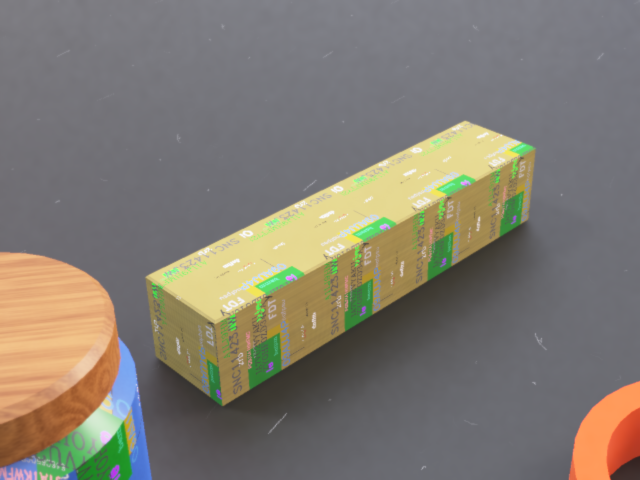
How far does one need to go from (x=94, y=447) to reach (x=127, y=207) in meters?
0.283

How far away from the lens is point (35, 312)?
0.753 ft

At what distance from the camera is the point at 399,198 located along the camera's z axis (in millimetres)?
417

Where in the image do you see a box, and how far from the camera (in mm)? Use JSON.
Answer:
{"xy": [335, 258], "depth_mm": 381}

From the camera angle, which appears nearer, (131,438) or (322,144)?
(131,438)

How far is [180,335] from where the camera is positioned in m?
0.370

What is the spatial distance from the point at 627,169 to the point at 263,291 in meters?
0.242

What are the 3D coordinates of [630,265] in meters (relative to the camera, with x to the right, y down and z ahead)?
(0.136, 0.011, 0.442)

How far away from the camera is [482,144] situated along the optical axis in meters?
0.457

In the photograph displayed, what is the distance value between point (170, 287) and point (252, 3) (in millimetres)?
425

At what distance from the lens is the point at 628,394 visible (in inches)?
13.14

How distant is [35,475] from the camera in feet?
0.692

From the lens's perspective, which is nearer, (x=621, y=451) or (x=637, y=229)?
(x=621, y=451)

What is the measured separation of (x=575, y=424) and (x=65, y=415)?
8.13 inches

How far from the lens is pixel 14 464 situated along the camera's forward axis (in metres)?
0.210

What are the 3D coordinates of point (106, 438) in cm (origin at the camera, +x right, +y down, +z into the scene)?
(-4.7, 4.4, 22.2)

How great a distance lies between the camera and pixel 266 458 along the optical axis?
345mm

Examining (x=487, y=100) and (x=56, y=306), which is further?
(x=487, y=100)
